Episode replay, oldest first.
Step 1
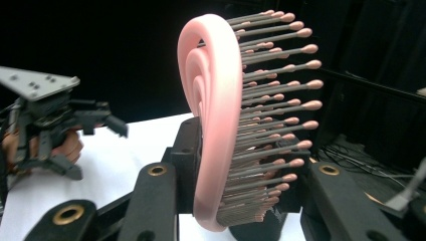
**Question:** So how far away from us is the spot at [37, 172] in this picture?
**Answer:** 38.3 cm.

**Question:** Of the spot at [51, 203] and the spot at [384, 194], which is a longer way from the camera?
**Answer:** The spot at [384, 194].

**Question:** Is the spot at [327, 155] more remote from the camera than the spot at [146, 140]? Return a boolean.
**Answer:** True

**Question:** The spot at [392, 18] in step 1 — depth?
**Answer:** 160.8 cm.

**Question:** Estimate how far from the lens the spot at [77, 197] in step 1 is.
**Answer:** 34.9 cm.

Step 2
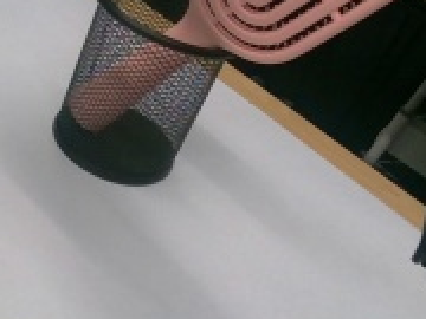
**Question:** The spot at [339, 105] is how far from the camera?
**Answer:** 203.7 cm.

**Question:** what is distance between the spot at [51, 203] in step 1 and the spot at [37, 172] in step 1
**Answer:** 8.6 cm.

